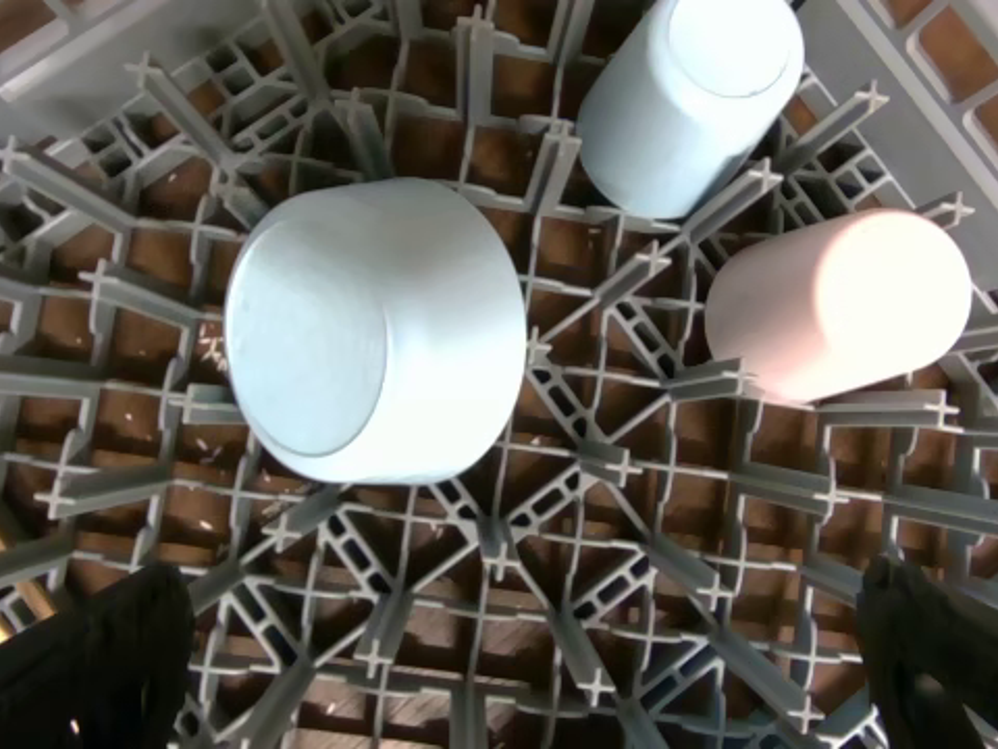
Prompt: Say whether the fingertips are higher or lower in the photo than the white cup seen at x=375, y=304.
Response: lower

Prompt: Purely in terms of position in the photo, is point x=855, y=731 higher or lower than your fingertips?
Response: lower

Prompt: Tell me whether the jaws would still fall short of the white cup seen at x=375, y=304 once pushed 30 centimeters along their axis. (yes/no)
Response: no

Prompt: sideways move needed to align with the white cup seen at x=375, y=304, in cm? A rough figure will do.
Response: left: 4

